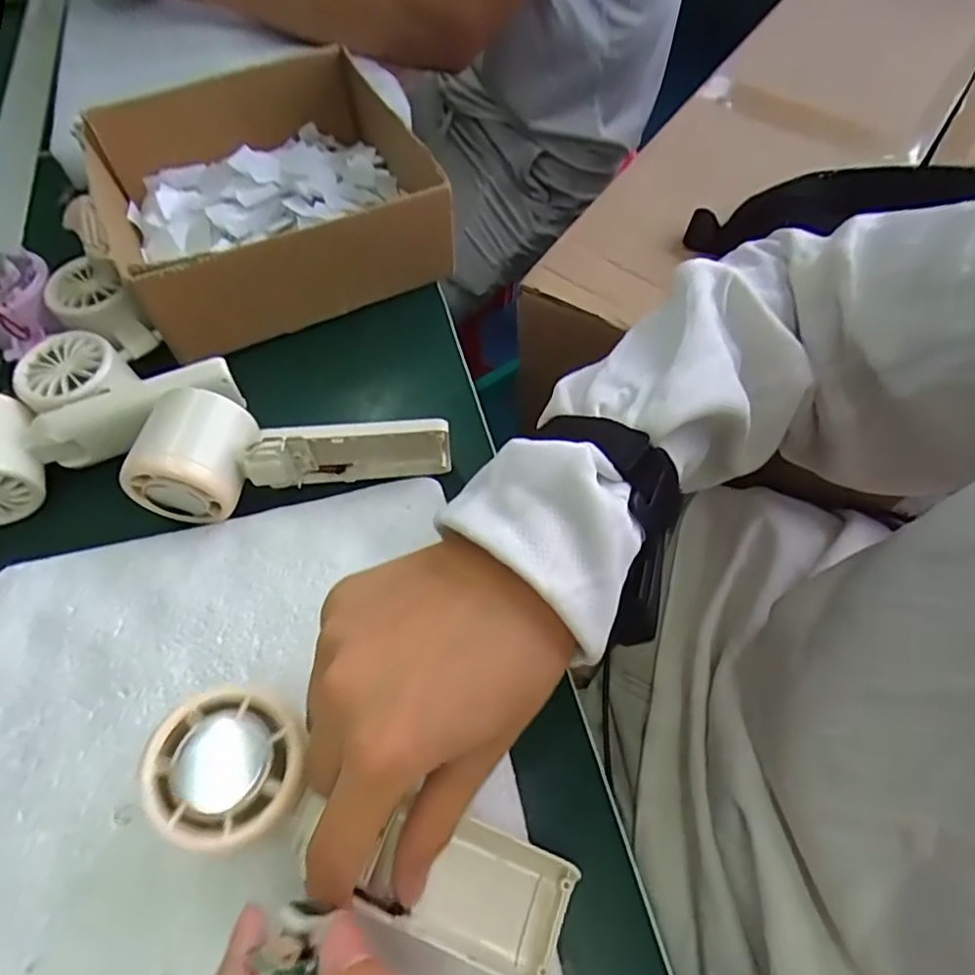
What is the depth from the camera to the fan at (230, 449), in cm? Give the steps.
Edges: (140, 430), (450, 470)
Real size across the line of sight ≈ 16.8 cm
Size in the image = √((450 - 140)² + (470 - 430)²) = 313 px
Focal length ≈ 610 px
Depth = focal length · real size / size in the image = 610 · 16.8 / 313 = 32.7 cm
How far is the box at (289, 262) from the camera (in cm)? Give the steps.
Edges: (109, 255), (427, 148)
Real size across the line of sight ≈ 23.8 cm
Size in the image = √((427 - 109)² + (255 - 148)²) = 336 px
Depth = focal length · real size / size in the image = 610 · 23.8 / 336 = 43.2 cm
